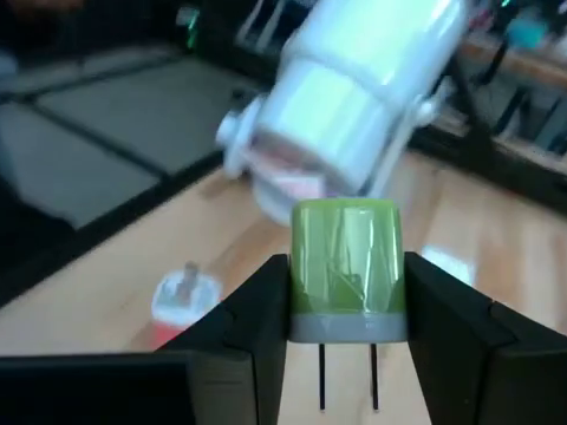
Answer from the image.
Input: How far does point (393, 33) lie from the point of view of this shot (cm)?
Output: 23.9 centimetres.
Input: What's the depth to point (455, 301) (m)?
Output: 0.072 metres.
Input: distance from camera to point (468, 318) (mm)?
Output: 66 millimetres.
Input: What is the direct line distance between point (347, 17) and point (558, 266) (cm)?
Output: 28.7 centimetres.
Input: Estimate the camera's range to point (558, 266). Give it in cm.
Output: 33.1 centimetres.
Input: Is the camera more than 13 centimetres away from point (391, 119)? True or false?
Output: True.
